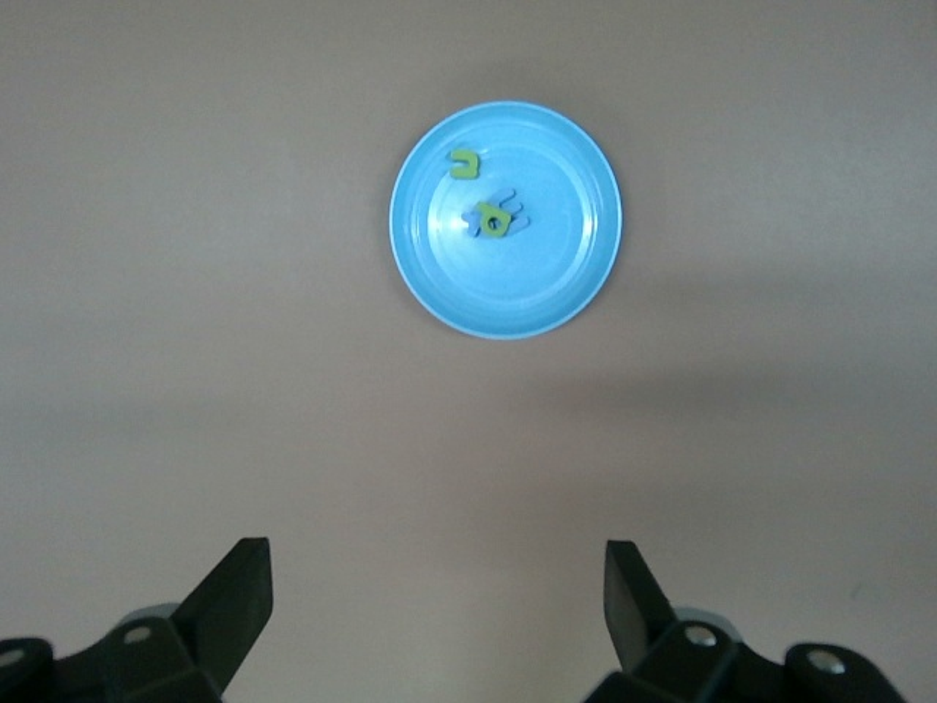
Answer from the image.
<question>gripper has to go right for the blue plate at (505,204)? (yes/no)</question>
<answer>Yes.</answer>
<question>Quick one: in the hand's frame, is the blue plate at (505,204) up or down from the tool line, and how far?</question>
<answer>6.6 inches up.</answer>
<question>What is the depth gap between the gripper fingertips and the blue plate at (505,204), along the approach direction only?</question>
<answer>13.9 inches.</answer>
